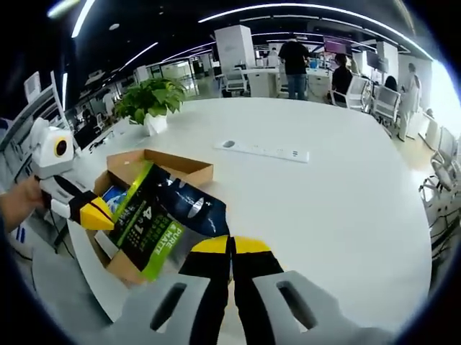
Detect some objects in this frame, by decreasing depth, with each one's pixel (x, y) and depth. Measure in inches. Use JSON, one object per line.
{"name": "white pillar", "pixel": [205, 59], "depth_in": 189.8}
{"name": "white pillar", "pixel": [141, 74], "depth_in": 179.6}
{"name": "white pillar", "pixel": [235, 45], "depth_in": 154.2}
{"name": "white office chair", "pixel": [235, 80], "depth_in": 110.7}
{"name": "white office chair", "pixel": [283, 83], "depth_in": 96.8}
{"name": "green potted plant", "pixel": [147, 103], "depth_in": 22.2}
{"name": "white power strip", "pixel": [297, 155], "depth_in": 15.7}
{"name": "brown cardboard box", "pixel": [123, 169], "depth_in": 14.1}
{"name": "blue packet", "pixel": [114, 196], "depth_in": 13.4}

